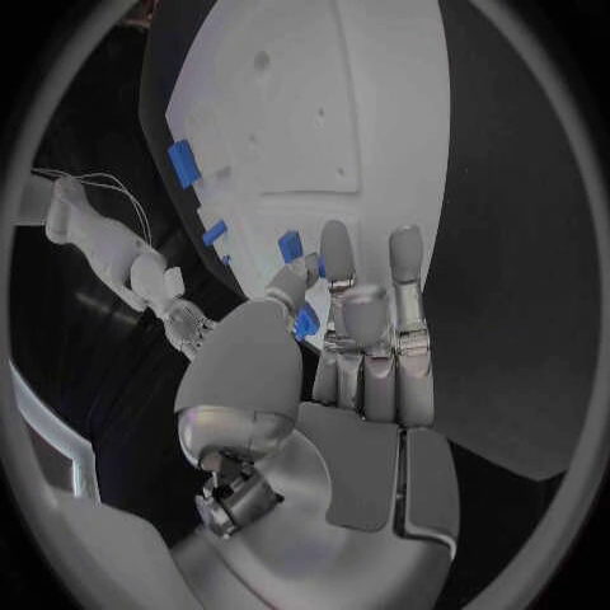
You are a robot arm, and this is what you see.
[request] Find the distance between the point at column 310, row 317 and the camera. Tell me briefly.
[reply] The camera sees the point at column 310, row 317 at a depth of 0.228 metres.
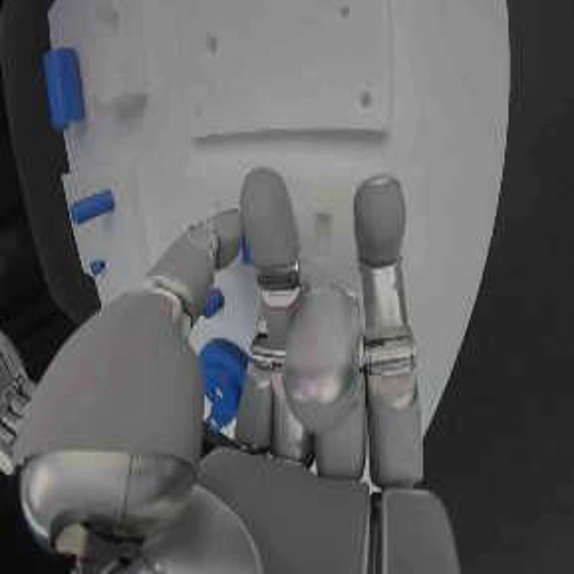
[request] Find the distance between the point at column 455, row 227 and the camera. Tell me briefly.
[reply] The camera sees the point at column 455, row 227 at a depth of 0.105 metres.
